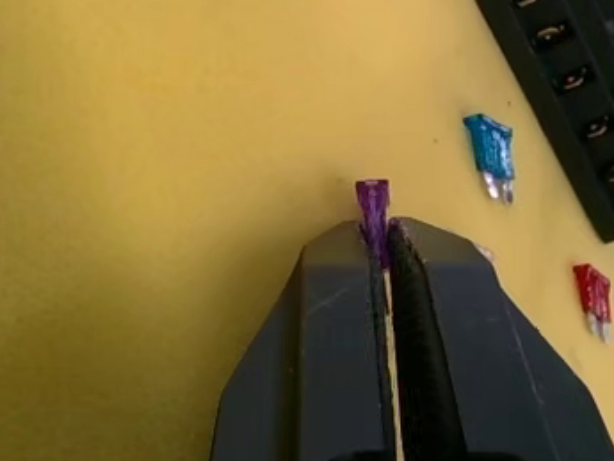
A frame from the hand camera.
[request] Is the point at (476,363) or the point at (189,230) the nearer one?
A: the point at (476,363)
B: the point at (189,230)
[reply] A
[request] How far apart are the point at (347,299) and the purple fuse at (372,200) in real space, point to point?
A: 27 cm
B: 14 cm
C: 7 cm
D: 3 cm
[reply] D
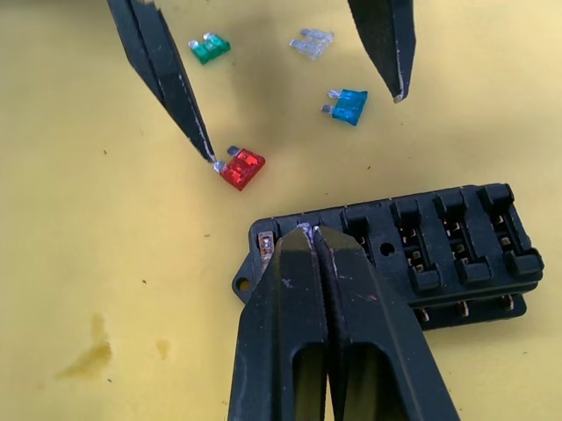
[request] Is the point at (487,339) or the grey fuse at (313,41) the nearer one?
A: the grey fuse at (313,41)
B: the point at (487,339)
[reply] B
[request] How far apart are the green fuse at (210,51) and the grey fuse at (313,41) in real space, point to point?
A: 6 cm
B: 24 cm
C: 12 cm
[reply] A
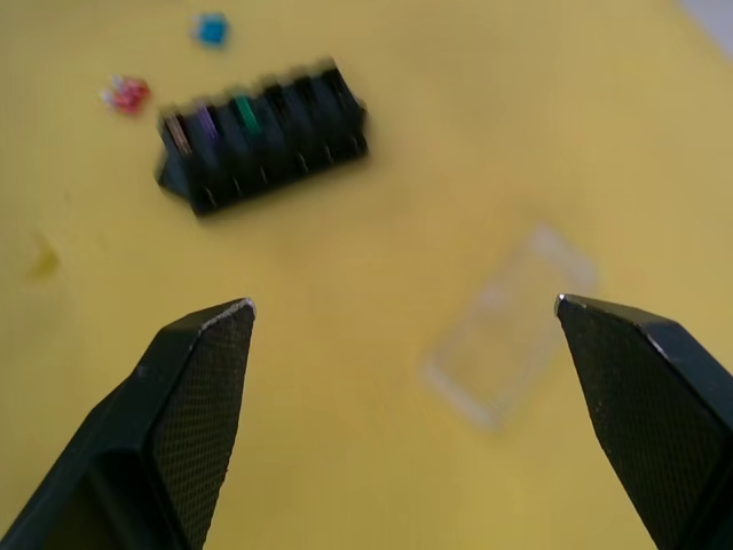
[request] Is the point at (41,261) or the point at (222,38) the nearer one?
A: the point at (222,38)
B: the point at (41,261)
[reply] B
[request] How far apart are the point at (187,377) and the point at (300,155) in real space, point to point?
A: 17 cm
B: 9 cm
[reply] A
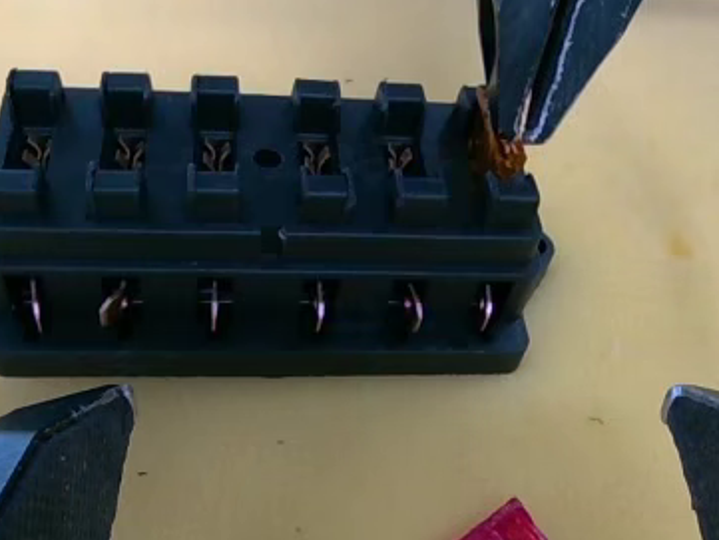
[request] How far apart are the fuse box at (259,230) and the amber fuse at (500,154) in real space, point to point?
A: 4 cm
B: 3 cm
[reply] A
